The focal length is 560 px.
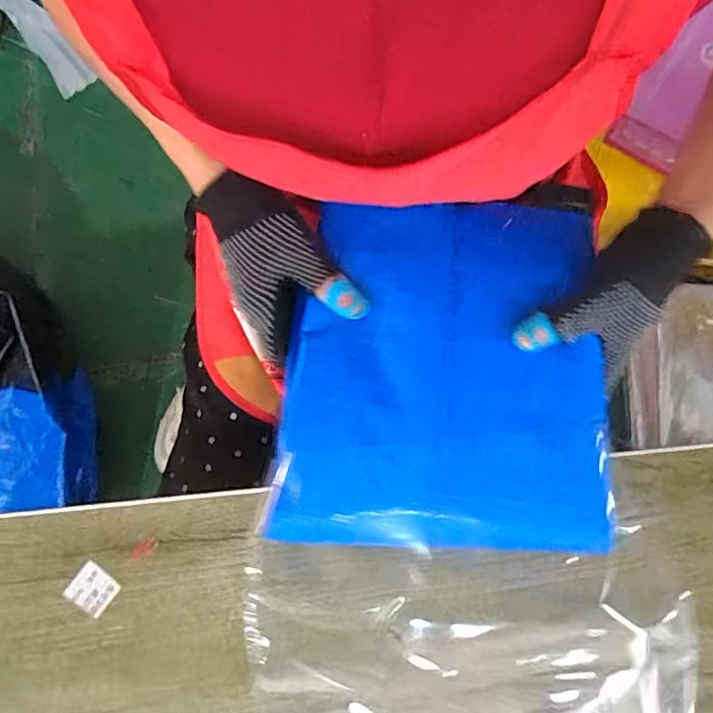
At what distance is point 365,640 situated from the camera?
1.240ft

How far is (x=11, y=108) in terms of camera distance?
1.000 m

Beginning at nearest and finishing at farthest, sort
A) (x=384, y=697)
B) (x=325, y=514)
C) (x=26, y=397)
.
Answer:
1. (x=325, y=514)
2. (x=384, y=697)
3. (x=26, y=397)

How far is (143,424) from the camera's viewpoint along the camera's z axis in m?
0.851

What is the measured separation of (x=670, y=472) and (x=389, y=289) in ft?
0.820

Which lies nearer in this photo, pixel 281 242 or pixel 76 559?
pixel 281 242

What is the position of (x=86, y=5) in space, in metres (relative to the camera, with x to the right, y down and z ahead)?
(-0.113, -0.147, 0.236)

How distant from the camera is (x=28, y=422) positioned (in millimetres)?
754

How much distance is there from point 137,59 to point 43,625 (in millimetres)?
362

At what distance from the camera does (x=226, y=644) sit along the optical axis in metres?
0.380

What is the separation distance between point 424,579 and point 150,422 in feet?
1.958

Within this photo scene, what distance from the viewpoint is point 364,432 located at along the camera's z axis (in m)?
0.331

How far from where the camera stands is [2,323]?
72.1 cm

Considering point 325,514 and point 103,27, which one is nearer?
point 103,27

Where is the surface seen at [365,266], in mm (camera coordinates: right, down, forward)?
(6, -58, 362)

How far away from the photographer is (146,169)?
1002mm

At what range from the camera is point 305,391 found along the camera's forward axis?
1.126 ft

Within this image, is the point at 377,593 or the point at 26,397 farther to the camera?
the point at 26,397

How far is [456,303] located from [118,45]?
219mm

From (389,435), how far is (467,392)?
0.173 feet

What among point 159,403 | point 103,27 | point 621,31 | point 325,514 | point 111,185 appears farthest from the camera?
point 111,185

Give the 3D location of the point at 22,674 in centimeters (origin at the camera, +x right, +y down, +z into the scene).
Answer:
(-22.3, 21.2, 37.6)

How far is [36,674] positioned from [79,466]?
0.427 metres
